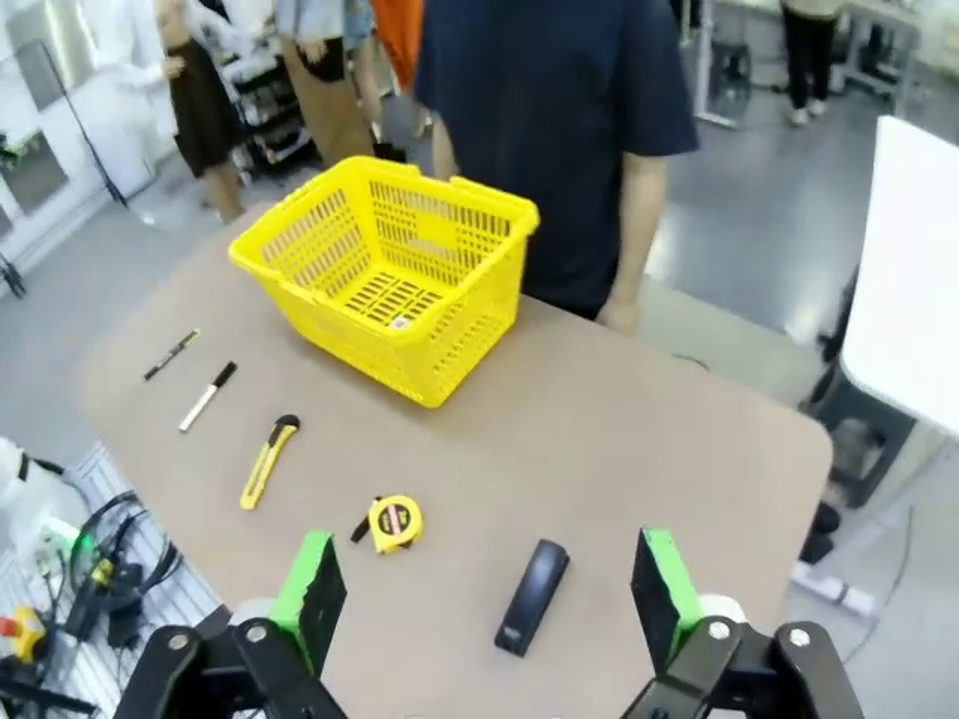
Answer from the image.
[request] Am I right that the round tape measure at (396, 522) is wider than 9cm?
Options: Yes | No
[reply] No
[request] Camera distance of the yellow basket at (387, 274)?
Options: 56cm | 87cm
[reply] 87cm
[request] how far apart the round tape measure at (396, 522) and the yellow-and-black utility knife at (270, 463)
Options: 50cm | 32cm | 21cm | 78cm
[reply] 21cm
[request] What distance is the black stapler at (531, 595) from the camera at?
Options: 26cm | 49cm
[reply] 49cm
